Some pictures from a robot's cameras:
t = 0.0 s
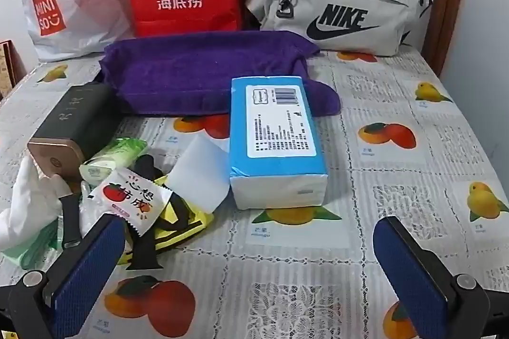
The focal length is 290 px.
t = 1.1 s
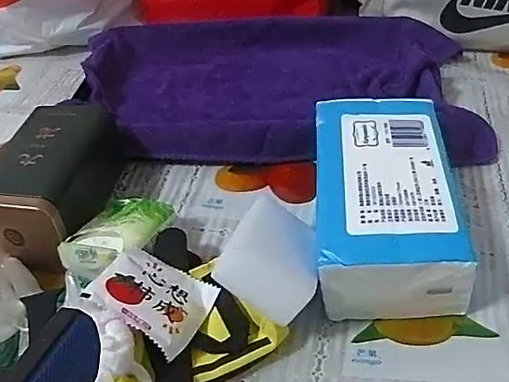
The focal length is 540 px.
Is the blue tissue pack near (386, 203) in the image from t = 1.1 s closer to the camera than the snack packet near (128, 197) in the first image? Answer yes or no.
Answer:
no
